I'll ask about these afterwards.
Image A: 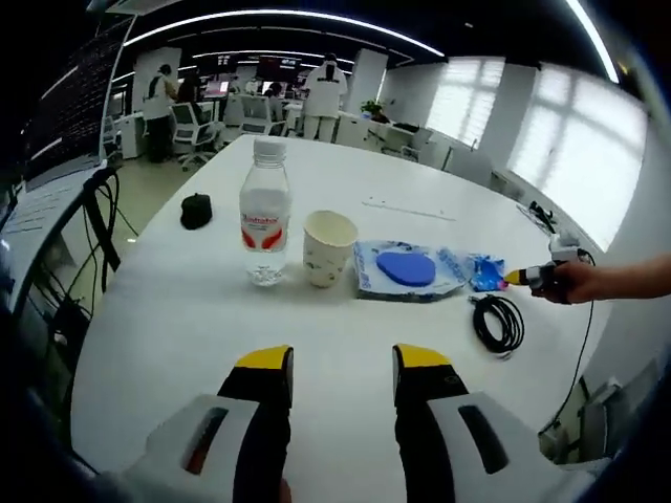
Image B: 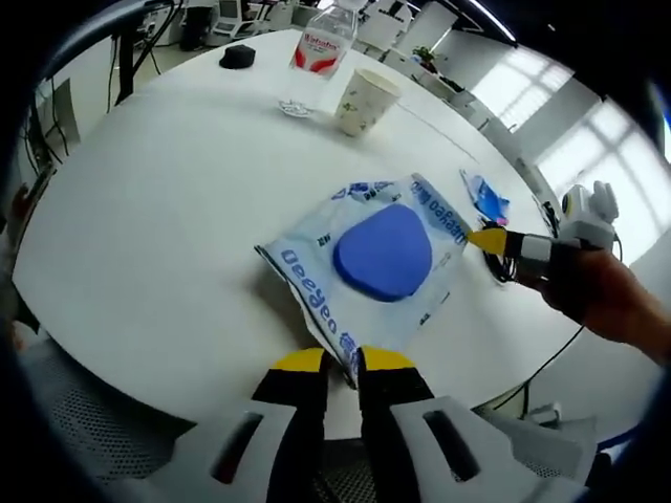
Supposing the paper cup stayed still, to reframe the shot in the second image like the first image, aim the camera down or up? Up
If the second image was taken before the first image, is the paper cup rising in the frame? No
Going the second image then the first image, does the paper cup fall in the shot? Yes
